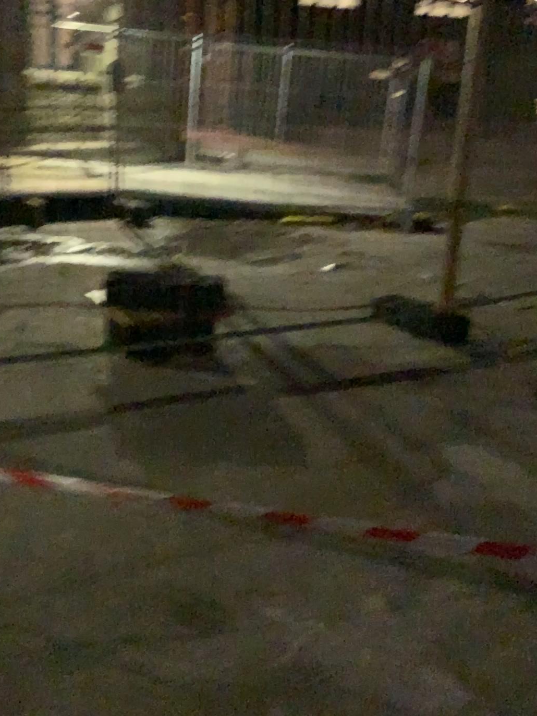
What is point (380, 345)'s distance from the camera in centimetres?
471

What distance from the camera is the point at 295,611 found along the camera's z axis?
2.33m

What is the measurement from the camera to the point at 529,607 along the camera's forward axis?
2431 millimetres

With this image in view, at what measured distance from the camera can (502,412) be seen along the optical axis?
390 cm

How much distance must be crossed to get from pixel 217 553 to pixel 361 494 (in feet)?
2.18

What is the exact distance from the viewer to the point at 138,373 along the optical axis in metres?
4.07

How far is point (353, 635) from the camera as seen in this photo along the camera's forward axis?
225 cm

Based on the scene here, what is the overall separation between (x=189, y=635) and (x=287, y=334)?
2740 mm

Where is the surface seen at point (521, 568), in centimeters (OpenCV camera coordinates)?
(76, 64, 259)

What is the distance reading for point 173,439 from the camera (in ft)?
11.1

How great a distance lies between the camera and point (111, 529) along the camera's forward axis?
106 inches

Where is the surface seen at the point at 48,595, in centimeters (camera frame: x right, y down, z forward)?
(-61, 66, 231)

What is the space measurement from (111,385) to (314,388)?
3.17ft

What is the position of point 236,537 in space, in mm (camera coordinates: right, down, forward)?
(-104, 574, 2689)

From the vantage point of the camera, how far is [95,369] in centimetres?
406
